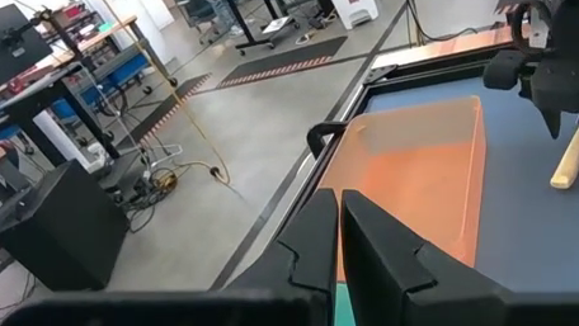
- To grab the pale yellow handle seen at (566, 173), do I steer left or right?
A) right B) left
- A
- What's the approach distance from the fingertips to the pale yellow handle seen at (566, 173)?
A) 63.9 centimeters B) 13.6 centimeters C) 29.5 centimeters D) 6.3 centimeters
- C
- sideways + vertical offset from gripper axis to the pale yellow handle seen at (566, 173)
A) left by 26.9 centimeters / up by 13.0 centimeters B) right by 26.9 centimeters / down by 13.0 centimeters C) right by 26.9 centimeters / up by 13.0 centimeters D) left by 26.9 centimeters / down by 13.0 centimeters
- B
